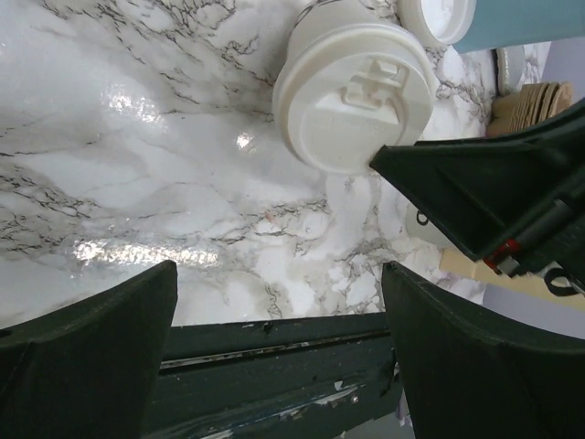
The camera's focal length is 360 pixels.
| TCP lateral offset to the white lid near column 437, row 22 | 154 mm to the right |
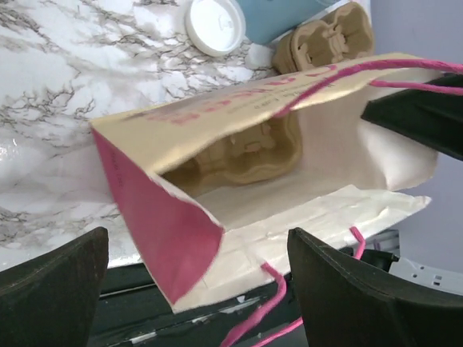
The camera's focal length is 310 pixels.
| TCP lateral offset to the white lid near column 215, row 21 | 13 mm to the right |
